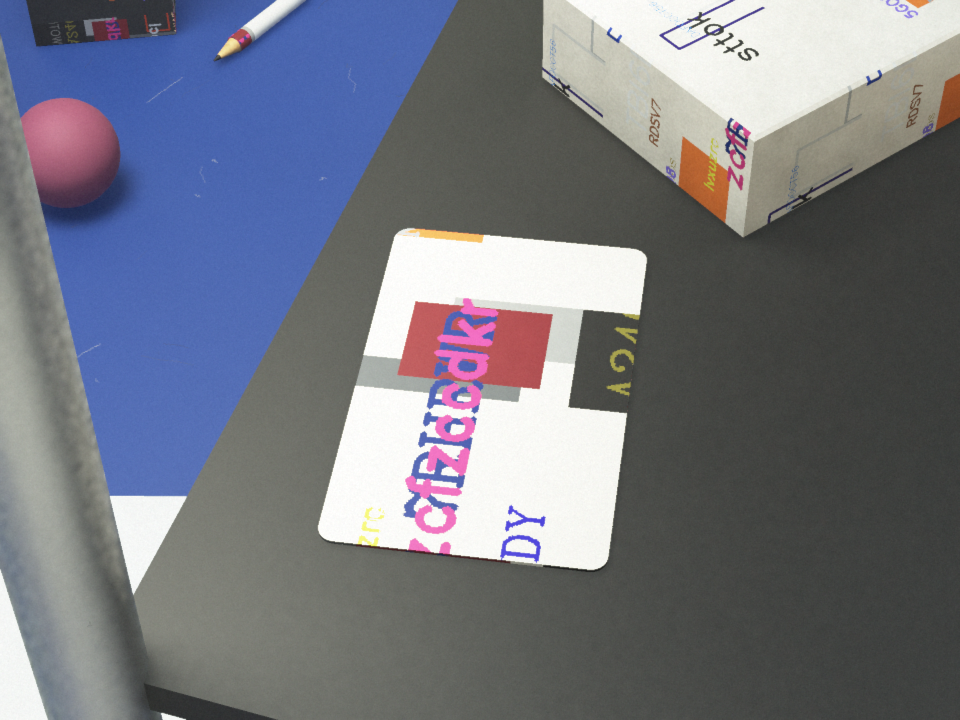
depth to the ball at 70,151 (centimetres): 68.1
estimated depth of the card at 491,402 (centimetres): 37.7
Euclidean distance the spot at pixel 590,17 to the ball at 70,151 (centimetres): 31.2
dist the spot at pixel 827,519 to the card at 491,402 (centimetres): 6.9
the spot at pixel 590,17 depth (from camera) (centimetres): 42.0
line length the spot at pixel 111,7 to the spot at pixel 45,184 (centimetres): 11.4
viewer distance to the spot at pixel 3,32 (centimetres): 78.4
